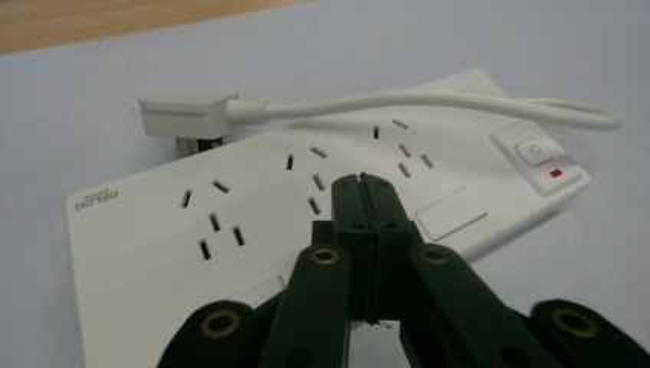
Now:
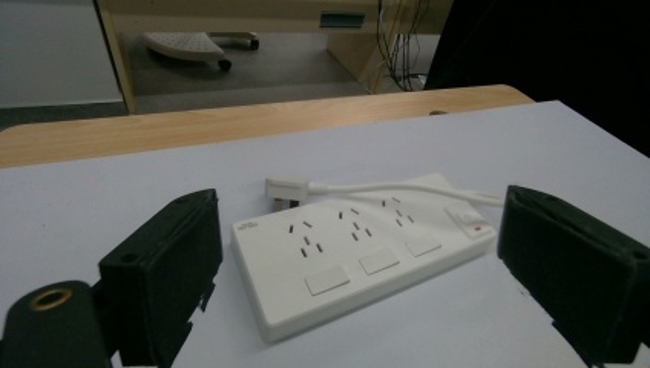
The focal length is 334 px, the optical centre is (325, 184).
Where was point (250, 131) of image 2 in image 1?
[173, 20]
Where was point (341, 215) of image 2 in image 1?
[290, 162]
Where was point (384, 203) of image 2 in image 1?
[377, 132]
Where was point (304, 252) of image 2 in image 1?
[206, 247]
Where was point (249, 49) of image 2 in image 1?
out of view
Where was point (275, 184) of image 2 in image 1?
[154, 111]
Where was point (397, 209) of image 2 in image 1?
[402, 142]
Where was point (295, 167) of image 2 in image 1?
[230, 75]
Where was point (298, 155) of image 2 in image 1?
[238, 54]
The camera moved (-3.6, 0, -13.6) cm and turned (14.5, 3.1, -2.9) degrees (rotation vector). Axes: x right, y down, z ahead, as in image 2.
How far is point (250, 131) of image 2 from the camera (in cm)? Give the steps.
Match in image 1: (173, 20)
Lens distortion: small
Corrected for the turn = (173, 20) rotated by (-14.5, -3.1, 2.9) degrees = (171, 105)
Shift in x = 171 - 250 = -79 px
Pixels from centre = 171 - 325 = -154 px
Depth = (focal length · move right - pixels from centre · move ahead) / shift = (334 · (-3.6) - (-154) · (-13.6)) / (-79) = (-1202.4 - 2094.4) / (-79) = -3296.8 / (-79) = 41.7 cm
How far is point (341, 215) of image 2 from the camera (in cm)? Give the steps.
Match in image 1: (290, 162)
Lens distortion: small
Corrected for the turn = (290, 162) rotated by (-14.5, -3.1, 2.9) degrees = (270, 245)
Shift in x = 270 - 341 = -71 px
Pixels from centre = 270 - 325 = -55 px
Depth = (focal length · move right - pixels from centre · move ahead) / shift = (334 · (-3.6) - (-55) · (-13.6)) / (-71) = (-1202.4 - 748) / (-71) = -1950.4 / (-71) = 27.5 cm
